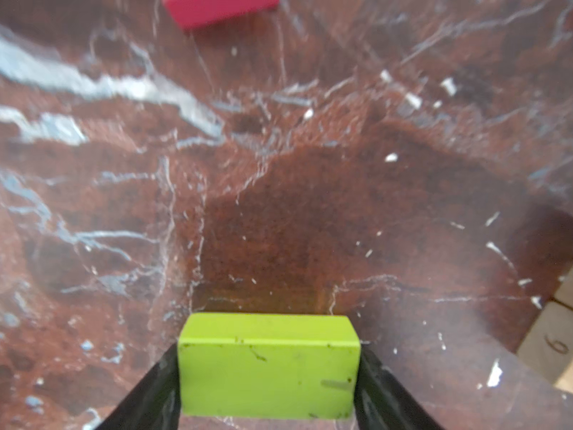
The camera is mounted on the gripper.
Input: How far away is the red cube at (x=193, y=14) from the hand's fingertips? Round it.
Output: 11cm.
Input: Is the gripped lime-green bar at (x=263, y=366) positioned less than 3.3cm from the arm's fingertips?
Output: Yes.
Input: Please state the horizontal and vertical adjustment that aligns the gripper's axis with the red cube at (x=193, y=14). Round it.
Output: Left: 2cm, up: 10cm.
